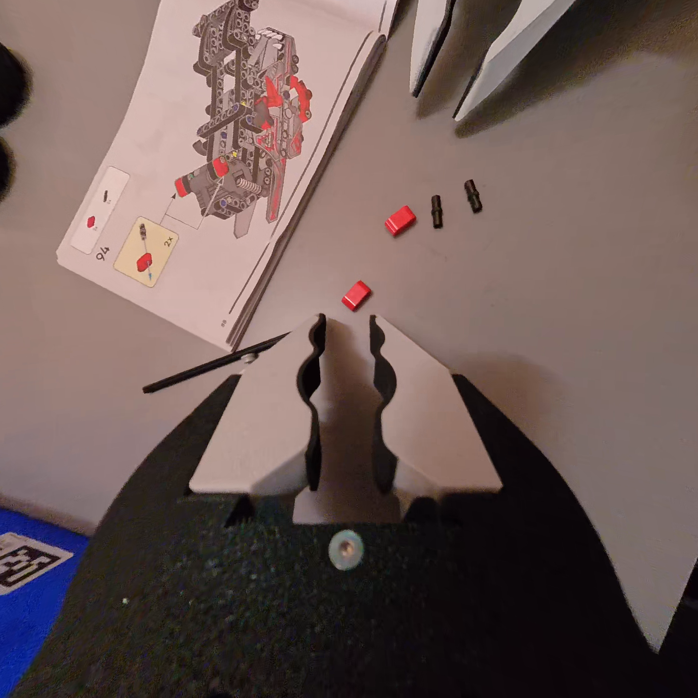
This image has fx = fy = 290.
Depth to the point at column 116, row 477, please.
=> ~17 centimetres
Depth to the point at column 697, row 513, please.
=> ~14 centimetres
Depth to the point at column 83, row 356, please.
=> ~17 centimetres
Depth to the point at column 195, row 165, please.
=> ~17 centimetres
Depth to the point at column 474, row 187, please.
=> ~15 centimetres
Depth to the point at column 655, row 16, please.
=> ~15 centimetres
